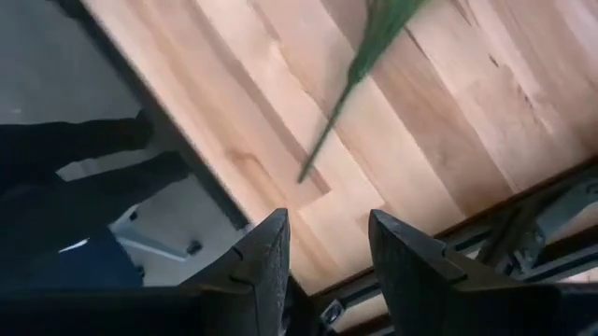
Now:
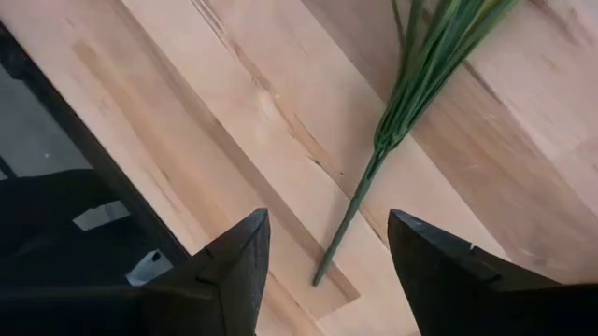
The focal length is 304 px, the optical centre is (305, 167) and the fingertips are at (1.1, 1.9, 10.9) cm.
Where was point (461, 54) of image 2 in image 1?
[404, 18]
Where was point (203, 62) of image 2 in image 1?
[230, 16]
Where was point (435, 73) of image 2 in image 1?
[388, 32]
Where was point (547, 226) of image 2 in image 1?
[449, 138]
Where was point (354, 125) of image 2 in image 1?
[334, 66]
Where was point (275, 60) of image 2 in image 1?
[283, 18]
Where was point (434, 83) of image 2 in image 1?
[385, 38]
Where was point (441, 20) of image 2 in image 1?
out of view
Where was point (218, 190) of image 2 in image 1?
[233, 112]
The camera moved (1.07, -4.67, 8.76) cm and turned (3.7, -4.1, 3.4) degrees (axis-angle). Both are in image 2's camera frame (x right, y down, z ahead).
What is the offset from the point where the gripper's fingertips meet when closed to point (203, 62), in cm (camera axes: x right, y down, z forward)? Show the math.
In image 1: (230, 16)
Lens distortion: small
Without the rotation = (230, 16) rotated by (-3.7, 4.1, -3.4) degrees = (247, 46)
Disparity in x = 247 − 203 = 44 px
Pixels from centre = 247 − 305 = -58 px
Depth = (focal length × move right − pixels from centre × move ahead) / disparity = (304 × 1.07 − (-58) × 8.76) / 44 = (325.28 − (-508.08)) / 44 = 833.36 / 44 = 18.9 cm
Right of the camera = (x − centre x) × depth / focal length = (203 − 305) × 18.9 / 304 = -6.3 cm
Down from the camera = (y − centre y) × depth / focal length = (62 − 167) × 18.9 / 304 = -6.5 cm
From the fingertips = (right, down, depth) − fingertips = (-6.3, -6.5, 18.9) − (1.1, 1.9, 10.9) = (-7.4, -8.4, 8.0) cm
If I closed now, would that point be between the fingertips? no
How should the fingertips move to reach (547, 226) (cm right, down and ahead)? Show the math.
In image 1: (449, 138)
Lens distortion: small
Without the rotation = (449, 138) rotated by (-3.7, 4.1, -3.4) degrees = (474, 148)
Disparity in y = 148 − 226 = -78 px
Pixels from centre = 148 − 167 = -19 px
Depth = (focal length × move down − pixels from centre × move ahead) / disparity = (304 × (-4.67) − (-19) × 8.76) / (-78) = (-1419.68 − (-166.44)) / (-78) = -1253.24 / (-78) = 16.1 cm
Right of the camera ≈ 13.0 cm
Down from the camera ≈ 3.1 cm
From the fingertips = (right, down, depth) − fingertips = (13.0, 3.1, 16.1) − (1.1, 1.9, 10.9) = (11.9, 1.2, 5.2) cm
If I closed now, would that point be between the fingertips? no
